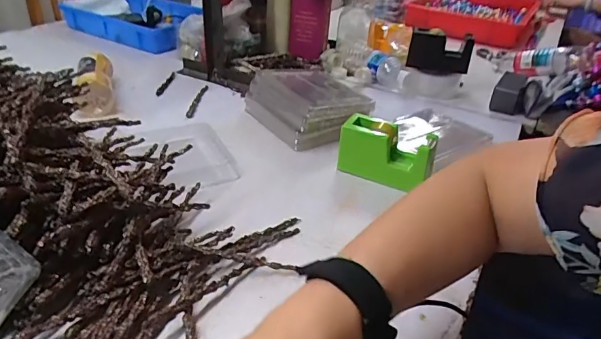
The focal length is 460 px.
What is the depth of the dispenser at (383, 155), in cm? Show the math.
Edges: (339, 141), (433, 166)
Real size ≈ 13.9 cm
Size in pixels = √((433 - 339)² + (166 - 141)²) = 97 px
Distance from the camera = focal length × real size / size in pixels = 460 × 13.9 / 97 = 65.9 cm
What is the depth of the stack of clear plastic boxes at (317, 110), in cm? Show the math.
Edges: (245, 108), (374, 108)
Real size ≈ 22.7 cm
Size in pixels = 374 - 245 = 129 px
Distance from the camera = focal length × real size / size in pixels = 460 × 22.7 / 129 = 80.9 cm
